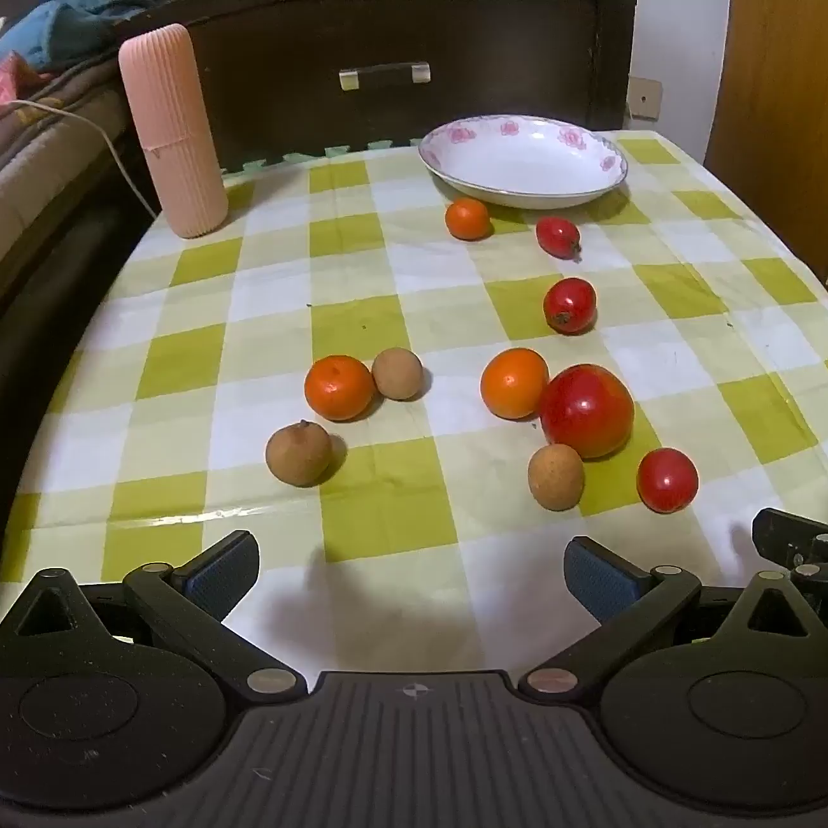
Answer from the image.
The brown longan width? 0.029m
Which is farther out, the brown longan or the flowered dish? the flowered dish
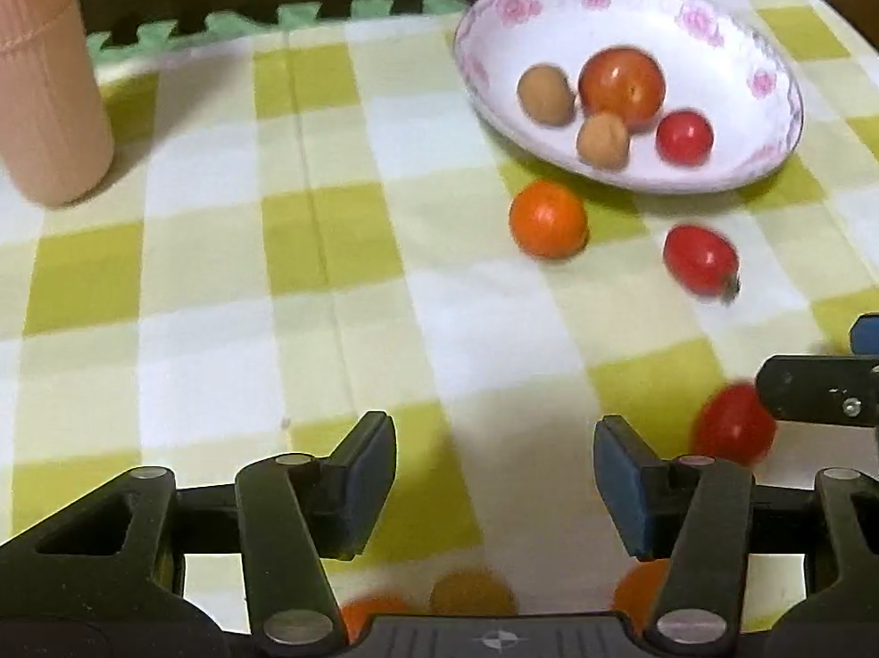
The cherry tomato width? 0.032m
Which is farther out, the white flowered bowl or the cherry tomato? the white flowered bowl
